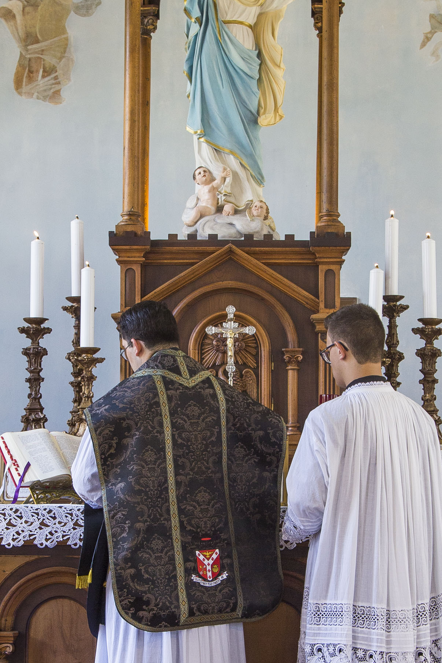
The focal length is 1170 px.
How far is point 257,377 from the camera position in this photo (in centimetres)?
511

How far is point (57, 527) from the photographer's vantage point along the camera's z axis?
13.8 ft

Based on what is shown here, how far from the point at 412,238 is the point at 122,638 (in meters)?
4.08

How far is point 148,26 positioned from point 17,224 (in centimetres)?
200

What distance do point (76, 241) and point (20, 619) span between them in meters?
1.64

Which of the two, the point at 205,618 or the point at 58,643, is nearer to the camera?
the point at 205,618

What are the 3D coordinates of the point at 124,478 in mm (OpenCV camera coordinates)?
(-299, 456, 3604)

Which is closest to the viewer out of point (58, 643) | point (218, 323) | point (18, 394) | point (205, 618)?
point (205, 618)

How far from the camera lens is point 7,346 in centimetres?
708

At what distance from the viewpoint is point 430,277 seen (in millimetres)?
4818

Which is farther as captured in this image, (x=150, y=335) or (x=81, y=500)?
(x=81, y=500)

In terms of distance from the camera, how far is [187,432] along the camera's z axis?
3.66 m

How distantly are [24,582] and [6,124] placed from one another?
3.73m

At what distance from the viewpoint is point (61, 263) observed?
7.18 meters

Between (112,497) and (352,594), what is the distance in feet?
2.76

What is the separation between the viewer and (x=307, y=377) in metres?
5.09

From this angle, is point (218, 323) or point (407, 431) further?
point (218, 323)

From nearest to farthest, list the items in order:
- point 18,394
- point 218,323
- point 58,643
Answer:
point 58,643 → point 218,323 → point 18,394

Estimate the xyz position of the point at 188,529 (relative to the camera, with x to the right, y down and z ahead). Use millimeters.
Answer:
(-100, 618, 3627)

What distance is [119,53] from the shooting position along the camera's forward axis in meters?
7.37

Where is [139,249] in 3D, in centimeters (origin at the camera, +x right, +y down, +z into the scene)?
(-35, -35, 509)

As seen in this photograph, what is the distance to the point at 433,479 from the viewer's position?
3.90 metres

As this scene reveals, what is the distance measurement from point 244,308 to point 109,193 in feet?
7.71
